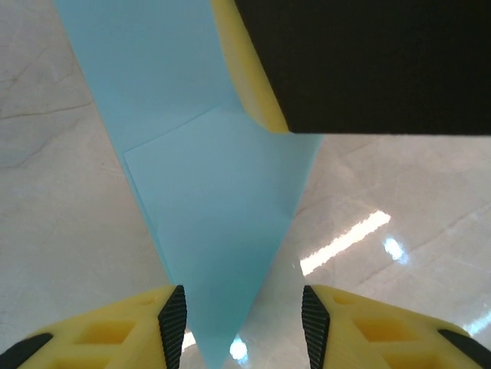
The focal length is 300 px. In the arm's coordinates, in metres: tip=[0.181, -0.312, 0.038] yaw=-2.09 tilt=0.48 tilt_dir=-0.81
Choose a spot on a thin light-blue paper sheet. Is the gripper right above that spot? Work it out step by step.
Thin light-blue paper sheet: at (217, 182)
Going straight down, the gripper lands at: (234, 277)
Offset right in the image ~ -0.007 m
Offset up in the image ~ 0.036 m
Image right, in the arm's axes = (cos(yaw), sin(yaw)) = (cos(-2.09), sin(-2.09)) = (-0.496, -0.868)
Image up, in the arm's axes = (-sin(yaw), cos(yaw)) = (0.868, -0.496)
Move = offset right * image right + offset up * image up = -0.007 * (-0.496, -0.868) + 0.036 * (0.868, -0.496) = (0.035, -0.012) m
Target = tip + move = (0.181, -0.312) + (0.035, -0.012) = (0.216, -0.324) m
Distance to move = sqrt(0.035**2 + (-0.012)**2) = 0.037 m
Lined up (within 0.02 m)? 0.037 >= 0.02, so no
